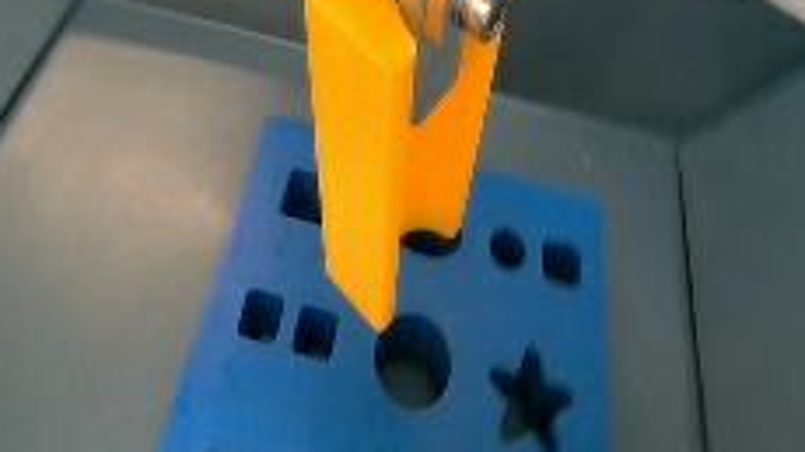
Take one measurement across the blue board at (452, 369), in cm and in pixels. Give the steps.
True span ≈ 23.3 cm
Opposite edges: (187, 369), (603, 369)
Span in pixels = 603 − 187 = 416 px
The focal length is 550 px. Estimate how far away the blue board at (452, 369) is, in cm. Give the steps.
Depth = focal length × true span / span in pixels = 550 × 23.3 / 416 = 30.8 cm
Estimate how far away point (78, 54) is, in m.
0.473
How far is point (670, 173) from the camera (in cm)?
43.5
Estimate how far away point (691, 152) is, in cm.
42.6
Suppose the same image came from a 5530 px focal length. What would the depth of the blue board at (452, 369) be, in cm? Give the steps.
Depth = focal length × true span / span in pixels = 5530 × 23.3 / 416 = 309.7 cm
